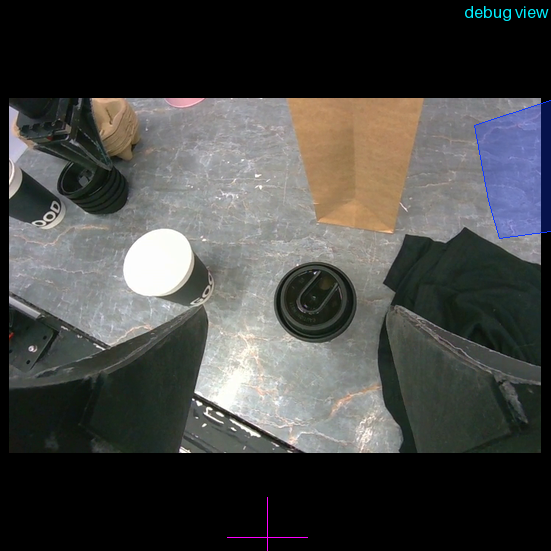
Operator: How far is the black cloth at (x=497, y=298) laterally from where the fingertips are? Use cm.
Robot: Right 22.9 cm
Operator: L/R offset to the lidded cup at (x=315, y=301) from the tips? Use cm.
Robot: Right 1.8 cm
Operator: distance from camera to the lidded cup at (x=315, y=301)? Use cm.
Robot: 33.4 cm
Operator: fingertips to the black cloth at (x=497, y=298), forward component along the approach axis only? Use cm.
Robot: 12.9 cm
